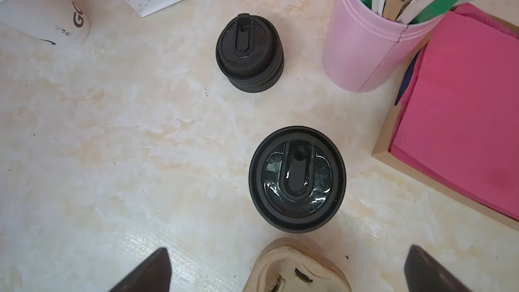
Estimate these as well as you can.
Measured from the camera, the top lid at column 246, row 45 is 309 millimetres away.
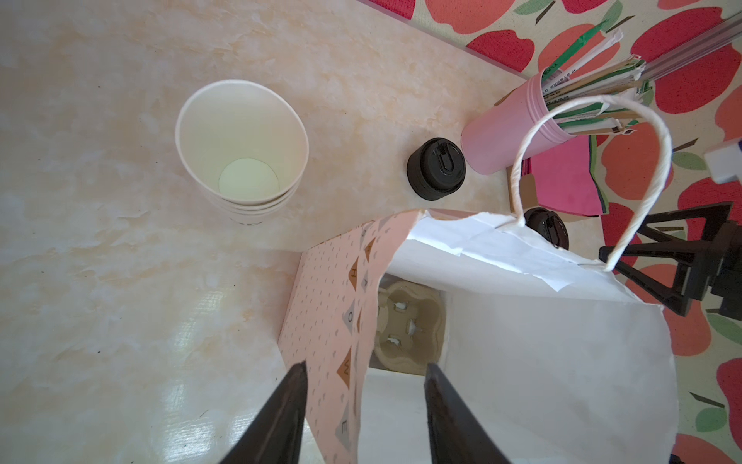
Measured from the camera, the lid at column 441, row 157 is 395 millimetres away.
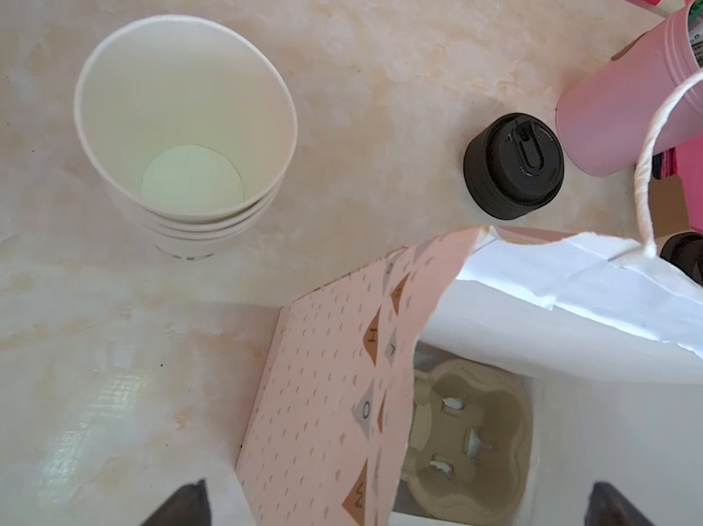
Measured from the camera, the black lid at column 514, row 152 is 406 millimetres away.
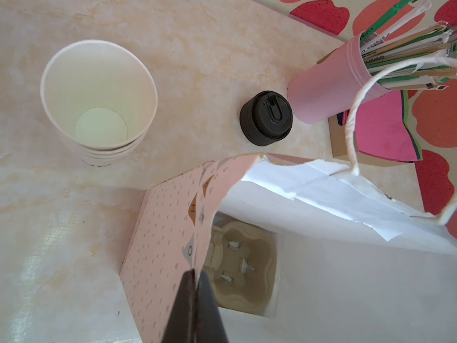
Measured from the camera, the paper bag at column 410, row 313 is 189 millimetres away.
